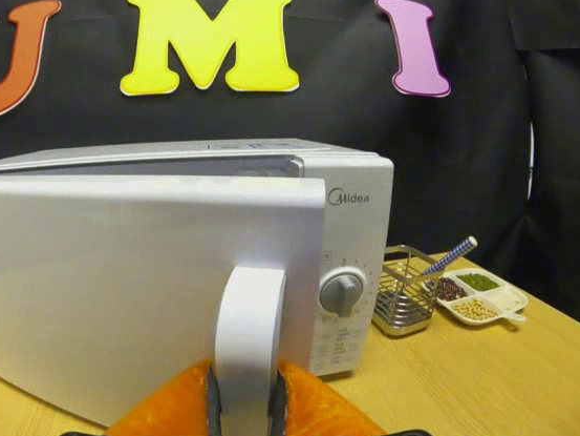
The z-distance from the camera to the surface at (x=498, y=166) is 0.753 m.
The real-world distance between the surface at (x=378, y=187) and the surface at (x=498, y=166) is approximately 0.719 m.
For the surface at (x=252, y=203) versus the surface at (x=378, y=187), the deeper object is the surface at (x=378, y=187).
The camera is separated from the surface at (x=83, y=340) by 0.130 m.
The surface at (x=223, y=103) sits 0.588 m from the camera.
